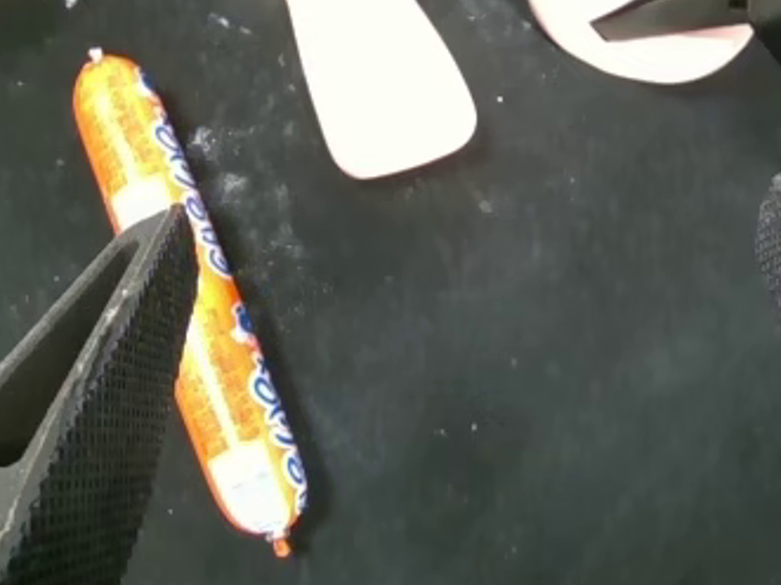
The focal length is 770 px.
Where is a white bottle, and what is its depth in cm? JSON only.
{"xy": [390, 93], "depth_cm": 26.7}
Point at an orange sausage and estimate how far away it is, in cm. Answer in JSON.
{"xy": [227, 390], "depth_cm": 23.0}
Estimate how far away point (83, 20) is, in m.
0.282
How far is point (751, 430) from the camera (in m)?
0.280
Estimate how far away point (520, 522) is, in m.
0.256
